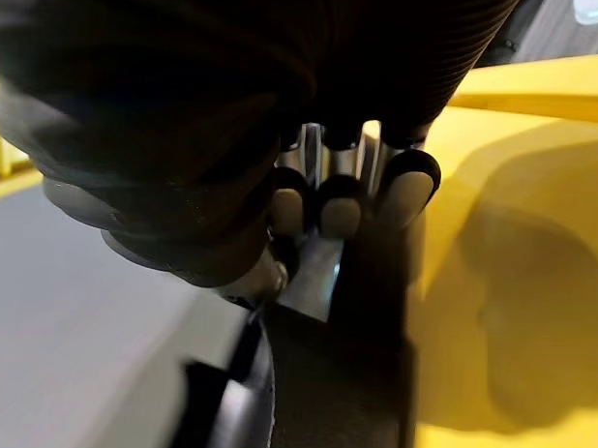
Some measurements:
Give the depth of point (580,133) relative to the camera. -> 14.4 centimetres from the camera.
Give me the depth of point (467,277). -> The depth is 12.3 centimetres.
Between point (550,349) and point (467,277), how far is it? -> roughly 3.7 centimetres
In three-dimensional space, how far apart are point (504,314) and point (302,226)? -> It comes to 8.0 centimetres.
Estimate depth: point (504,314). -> That's 10.5 centimetres.
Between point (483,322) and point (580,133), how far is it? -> The distance is about 11.3 centimetres.
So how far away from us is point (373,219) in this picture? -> Estimated at 12.1 centimetres.
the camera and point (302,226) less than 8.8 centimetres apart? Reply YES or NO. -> NO
